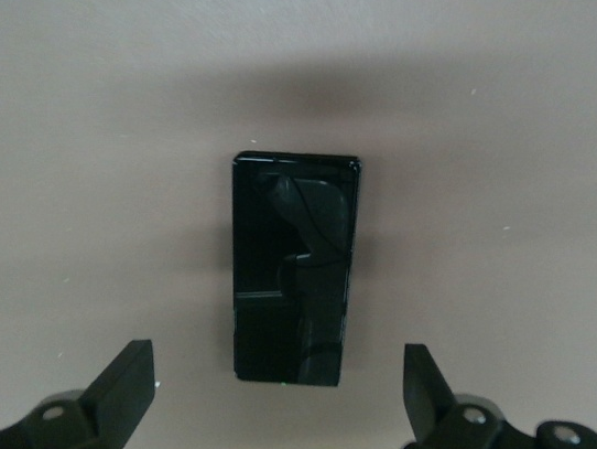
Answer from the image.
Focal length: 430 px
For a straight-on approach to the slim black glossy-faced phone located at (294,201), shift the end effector 2 millimetres to the right and 49 millimetres up.
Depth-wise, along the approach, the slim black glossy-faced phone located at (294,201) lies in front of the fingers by 81 millimetres.
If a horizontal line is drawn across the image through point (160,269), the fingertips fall below it.
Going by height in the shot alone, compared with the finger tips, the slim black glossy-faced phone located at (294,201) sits higher.
